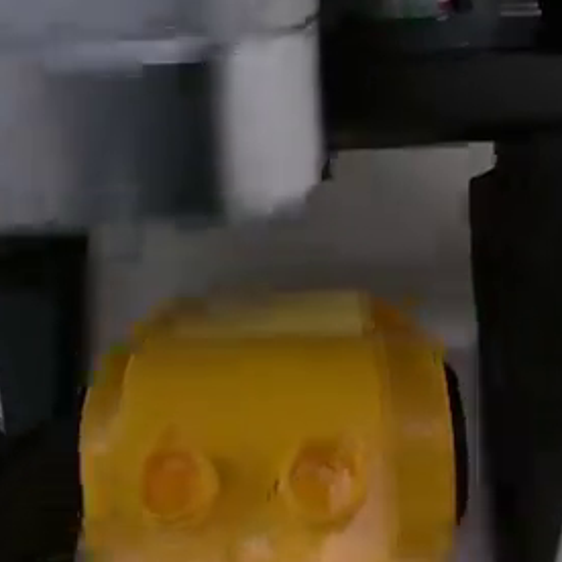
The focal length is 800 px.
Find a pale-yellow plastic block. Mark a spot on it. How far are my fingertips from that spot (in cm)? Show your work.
Where the fingertips would meet: pixel (346, 461), depth ≈ 9.5 cm
Pale-yellow plastic block: pixel (267, 455), depth ≈ 9.1 cm
Ahead = object depth − fingertip depth = 9.1 − 9.5 = -0.4 cm
Right of the fingertips ≈ -0.9 cm
Down from the fingertips ≈ -0.2 cm
Straight-line distance = √(ahead² + right² + down²) = √((-0.4)² + (-0.9)² + (-0.2)²) = 1.0 cm
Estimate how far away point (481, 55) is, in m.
0.097
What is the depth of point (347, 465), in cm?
9.2
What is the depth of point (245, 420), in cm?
9.3
